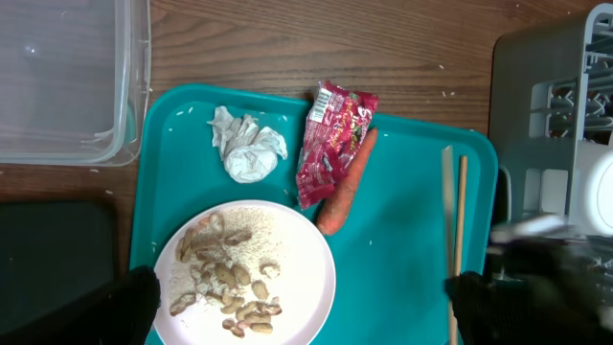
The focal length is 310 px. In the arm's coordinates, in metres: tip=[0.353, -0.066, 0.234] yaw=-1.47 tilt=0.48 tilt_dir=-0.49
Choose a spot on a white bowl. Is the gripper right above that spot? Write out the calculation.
White bowl: pixel (188, 329)
Spot straight below the gripper: (242, 191)
Gap right in the image ≈ -0.054 m
Gap up in the image ≈ -0.141 m
Image right, in the arm's axes = (cos(yaw), sin(yaw)) = (cos(-1.47), sin(-1.47)) = (0.101, -0.995)
Image up, in the arm's axes = (-sin(yaw), cos(yaw)) = (0.995, 0.101)
Move = gap right * image right + gap up * image up = -0.054 * (0.101, -0.995) + (-0.141) * (0.995, 0.101) = (-0.146, 0.039) m
New position = tip + move = (0.353, -0.066) + (-0.146, 0.039) = (0.207, -0.027) m
Length of the move = sqrt((-0.146)^2 + 0.039^2) = 0.151 m
Lined up (within 0.02 m)? 0.151 >= 0.02, so no
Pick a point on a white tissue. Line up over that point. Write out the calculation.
White tissue: pixel (250, 147)
Spot straight below the gripper: (242, 191)
Gap right in the image ≈ 0.006 m
Gap up in the image ≈ 0.046 m
Image right, in the arm's axes = (cos(yaw), sin(yaw)) = (cos(-1.47), sin(-1.47)) = (0.101, -0.995)
Image up, in the arm's axes = (-sin(yaw), cos(yaw)) = (0.995, 0.101)
Move = gap right * image right + gap up * image up = 0.006 * (0.101, -0.995) + 0.046 * (0.995, 0.101) = (0.046, -0.001) m
New position = tip + move = (0.353, -0.066) + (0.046, -0.001) = (0.399, -0.067) m
Length of the move = sqrt(0.046^2 + (-0.001)^2) = 0.046 m
Already lined up (within 0.02 m)? 0.046 >= 0.02, so no
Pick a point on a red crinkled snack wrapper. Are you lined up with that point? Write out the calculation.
Red crinkled snack wrapper: pixel (341, 113)
Spot straight below the gripper: (242, 191)
Gap right in the image ≈ 0.098 m
Gap up in the image ≈ 0.082 m
Image right, in the arm's axes = (cos(yaw), sin(yaw)) = (cos(-1.47), sin(-1.47)) = (0.101, -0.995)
Image up, in the arm's axes = (-sin(yaw), cos(yaw)) = (0.995, 0.101)
Move = gap right * image right + gap up * image up = 0.098 * (0.101, -0.995) + 0.082 * (0.995, 0.101) = (0.091, -0.089) m
New position = tip + move = (0.353, -0.066) + (0.091, -0.089) = (0.444, -0.155) m
Length of the move = sqrt(0.091^2 + (-0.089)^2) = 0.127 m
Lined up (within 0.02 m)? 0.127 >= 0.02, so no
